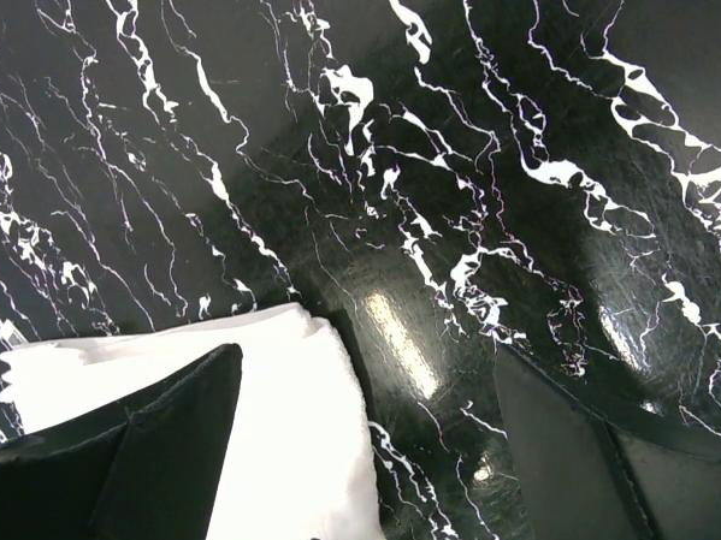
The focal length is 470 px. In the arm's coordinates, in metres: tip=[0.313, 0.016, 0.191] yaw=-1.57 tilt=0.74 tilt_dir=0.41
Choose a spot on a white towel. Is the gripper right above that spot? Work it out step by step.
White towel: pixel (299, 472)
Spot straight below the gripper: (462, 269)
Error right in the image: about -0.120 m
Error up in the image: about -0.164 m
Image right, in the arm's axes = (cos(yaw), sin(yaw)) = (cos(-1.57), sin(-1.57)) = (0.001, -1.000)
Image up, in the arm's axes = (-sin(yaw), cos(yaw)) = (1.000, 0.001)
Move = error right * image right + error up * image up = -0.120 * (0.001, -1.000) + (-0.164) * (1.000, 0.001) = (-0.164, 0.120) m
Goal = tip + move = (0.313, 0.016) + (-0.164, 0.120) = (0.149, 0.136) m
Distance to move = sqrt((-0.164)^2 + 0.120^2) = 0.203 m
Lined up (within 0.02 m)? 0.203 >= 0.02, so no
